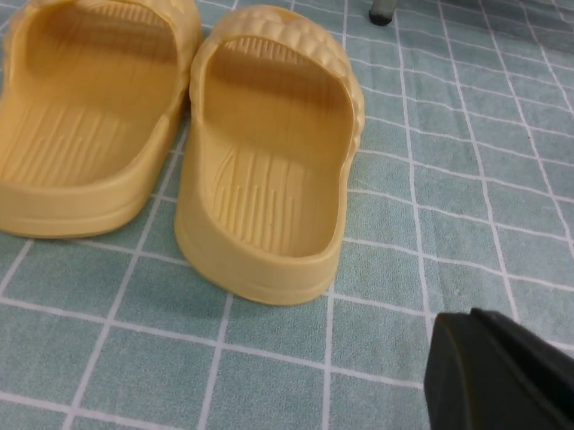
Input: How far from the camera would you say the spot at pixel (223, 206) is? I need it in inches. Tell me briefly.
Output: 10.5 inches, roughly.
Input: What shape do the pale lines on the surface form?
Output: They form a grid of rectangles.
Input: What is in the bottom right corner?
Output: It is a dark gripper finger, partly in view.
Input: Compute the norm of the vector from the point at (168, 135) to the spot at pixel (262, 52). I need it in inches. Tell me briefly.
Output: Close to 3.8 inches.
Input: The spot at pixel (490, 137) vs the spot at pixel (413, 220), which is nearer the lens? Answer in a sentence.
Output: The spot at pixel (413, 220) sits closer.
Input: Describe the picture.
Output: Two yellow-orange, hollow, scoop-like objects with ribbed insides rest on a grey-green surface with a grid of pale lines, with a dark gripper part at the lower right.
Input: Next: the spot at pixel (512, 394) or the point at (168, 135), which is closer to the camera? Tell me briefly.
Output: Looks like the spot at pixel (512, 394).
